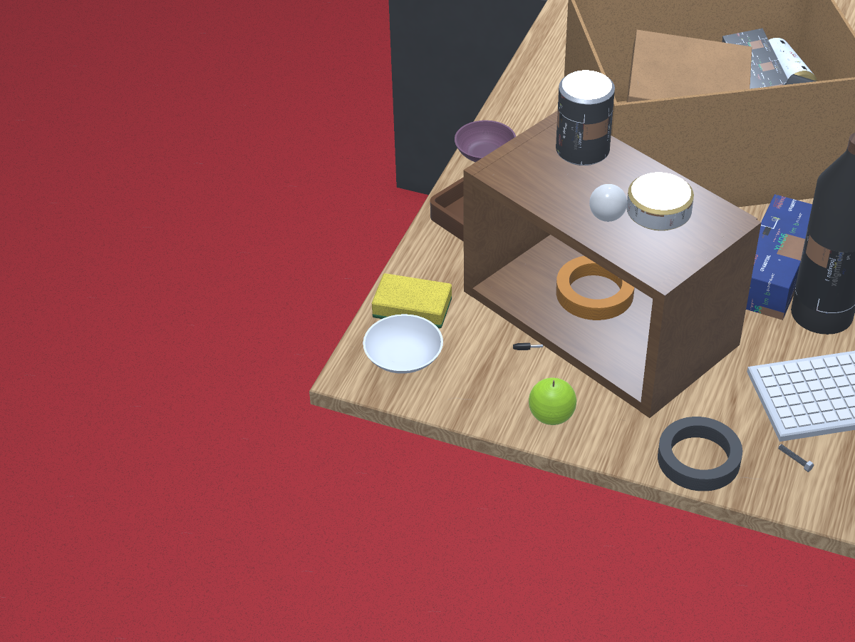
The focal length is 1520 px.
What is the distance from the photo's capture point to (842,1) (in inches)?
108.46

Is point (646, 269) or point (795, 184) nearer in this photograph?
point (646, 269)

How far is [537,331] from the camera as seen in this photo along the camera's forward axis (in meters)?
2.14

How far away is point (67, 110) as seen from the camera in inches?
160.38

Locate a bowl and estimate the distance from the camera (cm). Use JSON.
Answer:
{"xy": [402, 343], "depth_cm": 214.4}

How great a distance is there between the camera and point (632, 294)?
215.9 centimetres

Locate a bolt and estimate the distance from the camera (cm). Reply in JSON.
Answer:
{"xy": [796, 458], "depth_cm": 197.3}

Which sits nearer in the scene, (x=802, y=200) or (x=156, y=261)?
(x=802, y=200)

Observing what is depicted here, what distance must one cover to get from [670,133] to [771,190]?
217 millimetres

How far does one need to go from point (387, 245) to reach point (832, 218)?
1769mm

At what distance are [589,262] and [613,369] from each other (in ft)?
0.63

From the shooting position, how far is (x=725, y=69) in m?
2.31

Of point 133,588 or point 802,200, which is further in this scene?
point 133,588

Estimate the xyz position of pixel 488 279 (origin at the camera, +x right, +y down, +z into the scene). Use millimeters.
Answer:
(89, -60, 2215)

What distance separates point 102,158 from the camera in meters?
3.92

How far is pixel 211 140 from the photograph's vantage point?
3968mm

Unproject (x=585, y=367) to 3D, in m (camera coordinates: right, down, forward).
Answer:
(0.217, 0.063, 2.092)

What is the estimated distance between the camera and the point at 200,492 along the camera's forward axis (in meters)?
3.12

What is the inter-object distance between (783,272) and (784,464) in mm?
308
